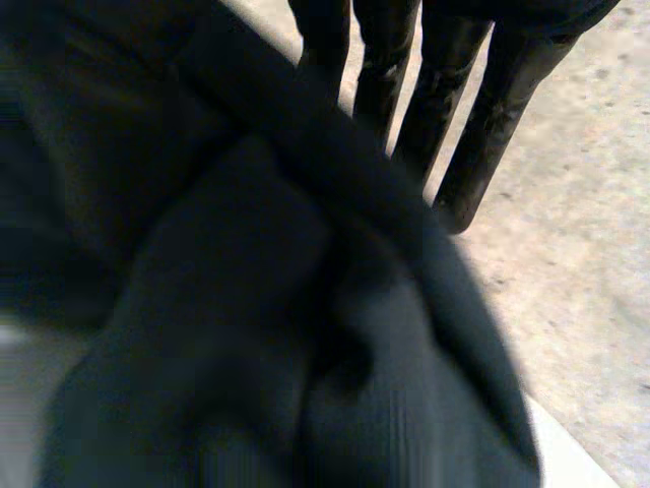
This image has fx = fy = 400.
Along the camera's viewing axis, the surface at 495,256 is 21in out.
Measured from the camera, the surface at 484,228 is 22in away.
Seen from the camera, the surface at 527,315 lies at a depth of 21in.
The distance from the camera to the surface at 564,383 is 20in.
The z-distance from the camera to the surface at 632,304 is 19in.
